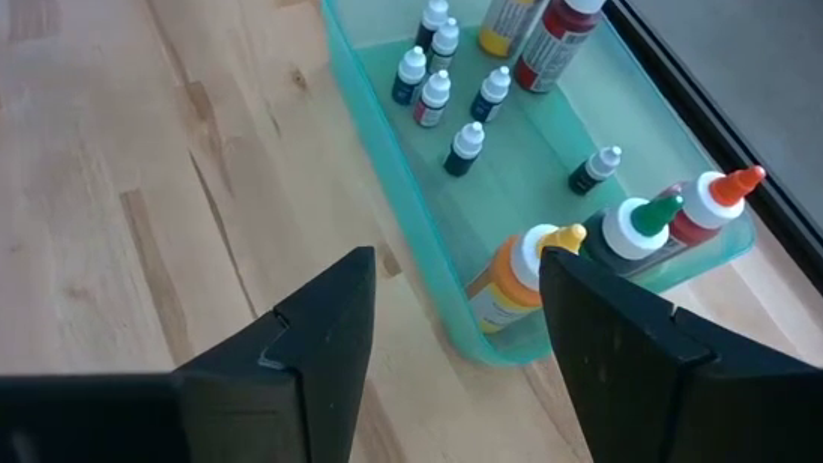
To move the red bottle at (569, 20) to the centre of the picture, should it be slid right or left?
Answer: left
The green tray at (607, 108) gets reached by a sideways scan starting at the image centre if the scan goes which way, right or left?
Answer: right
